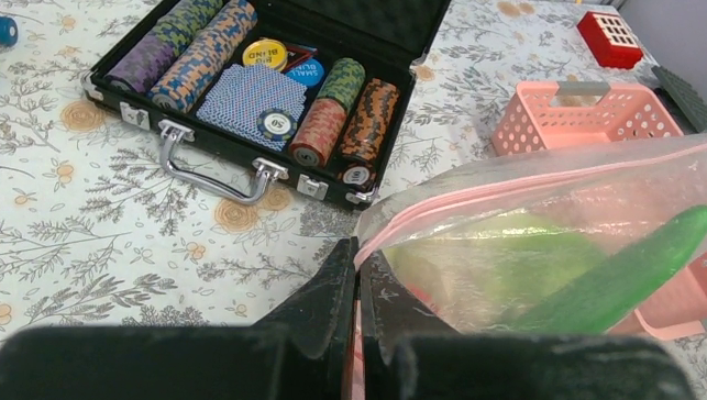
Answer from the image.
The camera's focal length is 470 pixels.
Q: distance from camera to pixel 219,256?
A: 16.6 inches
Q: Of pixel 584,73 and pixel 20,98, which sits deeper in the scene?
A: pixel 584,73
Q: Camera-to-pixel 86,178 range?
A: 16.9 inches
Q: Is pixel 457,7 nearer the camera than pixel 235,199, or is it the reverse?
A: pixel 235,199
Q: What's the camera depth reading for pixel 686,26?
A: 30.4 inches
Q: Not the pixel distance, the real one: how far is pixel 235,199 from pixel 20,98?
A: 9.2 inches
